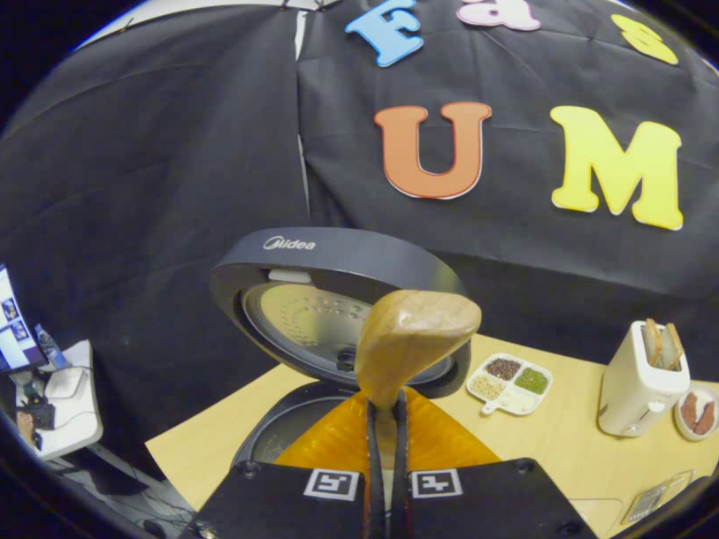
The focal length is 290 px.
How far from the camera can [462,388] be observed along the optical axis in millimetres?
496

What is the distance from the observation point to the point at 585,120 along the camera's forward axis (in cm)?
42.1

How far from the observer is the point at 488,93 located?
1.734 ft

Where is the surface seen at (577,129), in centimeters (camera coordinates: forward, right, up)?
(44.4, 50.7, 39.3)

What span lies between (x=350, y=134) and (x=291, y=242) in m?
0.702

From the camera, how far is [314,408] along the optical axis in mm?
300

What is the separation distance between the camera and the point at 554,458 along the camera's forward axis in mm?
282

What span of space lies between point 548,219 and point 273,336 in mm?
648

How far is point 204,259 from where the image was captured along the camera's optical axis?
0.972m

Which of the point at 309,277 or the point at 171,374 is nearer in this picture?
the point at 309,277

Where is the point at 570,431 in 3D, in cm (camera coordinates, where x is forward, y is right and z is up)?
(32.1, 37.5, -33.0)

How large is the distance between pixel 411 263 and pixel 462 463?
0.116 meters

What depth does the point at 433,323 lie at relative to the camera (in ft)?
0.284

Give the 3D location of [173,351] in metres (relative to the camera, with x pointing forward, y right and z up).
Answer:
(0.975, -0.799, -0.378)

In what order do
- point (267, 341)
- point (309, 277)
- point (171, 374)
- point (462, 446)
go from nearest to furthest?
point (462, 446) < point (309, 277) < point (267, 341) < point (171, 374)

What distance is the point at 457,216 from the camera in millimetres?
693

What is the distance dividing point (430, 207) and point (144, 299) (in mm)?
1094

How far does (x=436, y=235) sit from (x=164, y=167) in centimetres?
102.4

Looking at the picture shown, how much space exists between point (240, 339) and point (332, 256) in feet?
3.976

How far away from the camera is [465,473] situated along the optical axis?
5.7cm

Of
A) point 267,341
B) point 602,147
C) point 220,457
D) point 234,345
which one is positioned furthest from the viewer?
point 234,345

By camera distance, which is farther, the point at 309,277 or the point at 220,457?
the point at 220,457

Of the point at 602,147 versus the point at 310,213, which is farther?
the point at 310,213
